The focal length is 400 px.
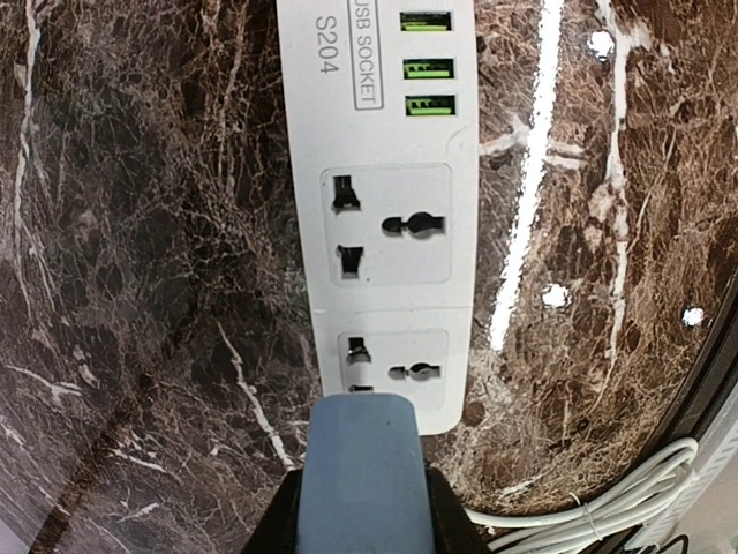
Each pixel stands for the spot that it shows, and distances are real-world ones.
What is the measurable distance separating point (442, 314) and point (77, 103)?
15.6cm

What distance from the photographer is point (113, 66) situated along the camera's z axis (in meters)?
0.112

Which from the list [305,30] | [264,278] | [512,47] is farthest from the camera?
[264,278]

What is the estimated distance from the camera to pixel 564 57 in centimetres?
10.7

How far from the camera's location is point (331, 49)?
0.085 metres

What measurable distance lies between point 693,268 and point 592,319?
0.059 meters

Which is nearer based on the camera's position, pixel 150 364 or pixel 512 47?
pixel 512 47

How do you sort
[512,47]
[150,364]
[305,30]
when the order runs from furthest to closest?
[150,364] → [512,47] → [305,30]

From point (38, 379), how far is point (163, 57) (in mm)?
205

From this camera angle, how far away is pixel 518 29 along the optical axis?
0.104m

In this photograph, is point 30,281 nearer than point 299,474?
No

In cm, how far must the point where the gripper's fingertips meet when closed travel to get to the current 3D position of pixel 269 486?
14.4

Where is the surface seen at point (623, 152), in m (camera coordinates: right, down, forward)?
(0.097, -0.046, 0.119)

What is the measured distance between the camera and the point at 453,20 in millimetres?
80

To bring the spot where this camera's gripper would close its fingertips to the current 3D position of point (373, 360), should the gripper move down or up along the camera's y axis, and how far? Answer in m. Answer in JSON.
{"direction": "up", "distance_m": 0.028}

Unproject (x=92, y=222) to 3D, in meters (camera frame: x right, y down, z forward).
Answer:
(-0.112, -0.024, 0.139)

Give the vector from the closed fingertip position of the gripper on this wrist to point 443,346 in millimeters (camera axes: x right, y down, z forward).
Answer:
(24, -33, 28)

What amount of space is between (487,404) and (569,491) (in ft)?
0.375

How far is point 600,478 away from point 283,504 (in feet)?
0.751

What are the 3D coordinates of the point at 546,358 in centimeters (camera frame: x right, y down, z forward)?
(8.2, 3.5, 15.9)

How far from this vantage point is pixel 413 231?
105 millimetres

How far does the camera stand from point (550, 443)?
0.602 ft

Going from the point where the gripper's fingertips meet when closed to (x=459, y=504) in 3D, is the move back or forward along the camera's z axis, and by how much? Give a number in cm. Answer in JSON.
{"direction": "back", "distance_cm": 2.0}

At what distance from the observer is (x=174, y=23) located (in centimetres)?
10.6

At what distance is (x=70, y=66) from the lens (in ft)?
0.363
